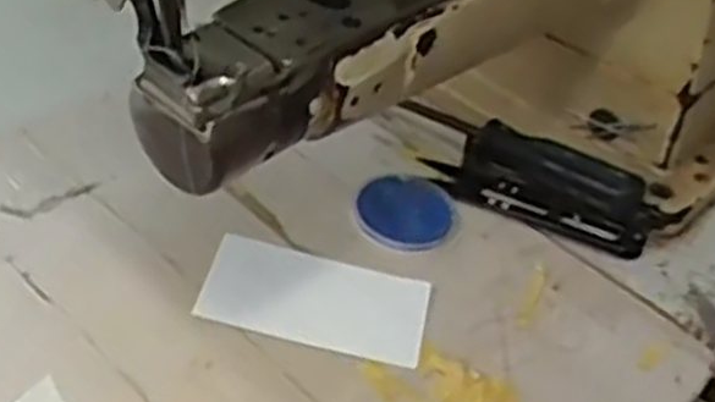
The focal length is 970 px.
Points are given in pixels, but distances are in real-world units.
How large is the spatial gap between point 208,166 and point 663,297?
25.6 cm

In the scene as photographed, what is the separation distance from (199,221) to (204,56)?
0.160 metres

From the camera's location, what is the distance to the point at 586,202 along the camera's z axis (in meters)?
0.488

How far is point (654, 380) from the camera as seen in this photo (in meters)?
0.440

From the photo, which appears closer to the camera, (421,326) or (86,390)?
(86,390)

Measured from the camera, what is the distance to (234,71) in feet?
1.008

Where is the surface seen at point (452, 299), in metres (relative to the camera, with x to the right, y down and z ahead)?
(0.043, 0.045, 0.446)

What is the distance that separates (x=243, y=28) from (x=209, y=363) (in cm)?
15.0

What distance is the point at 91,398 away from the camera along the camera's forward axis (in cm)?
38.2

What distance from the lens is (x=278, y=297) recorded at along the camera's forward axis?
43.0 centimetres

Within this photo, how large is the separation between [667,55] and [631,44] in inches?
0.71

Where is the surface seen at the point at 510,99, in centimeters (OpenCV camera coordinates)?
(8.4, -5.6, 53.7)

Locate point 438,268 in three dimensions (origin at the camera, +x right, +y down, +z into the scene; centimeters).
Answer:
(3.7, 3.1, 45.6)

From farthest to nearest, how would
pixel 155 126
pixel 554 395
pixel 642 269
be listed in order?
pixel 642 269, pixel 554 395, pixel 155 126

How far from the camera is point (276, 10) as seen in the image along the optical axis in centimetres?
33.3

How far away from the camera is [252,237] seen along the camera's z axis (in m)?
0.454

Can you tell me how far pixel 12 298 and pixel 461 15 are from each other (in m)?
0.220

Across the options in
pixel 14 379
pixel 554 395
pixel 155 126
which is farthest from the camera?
pixel 554 395

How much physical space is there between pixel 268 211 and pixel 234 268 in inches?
1.60

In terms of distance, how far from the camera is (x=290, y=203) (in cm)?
46.9

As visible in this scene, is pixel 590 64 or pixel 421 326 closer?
pixel 421 326

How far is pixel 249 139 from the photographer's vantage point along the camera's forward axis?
317mm

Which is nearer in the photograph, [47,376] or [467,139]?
[47,376]
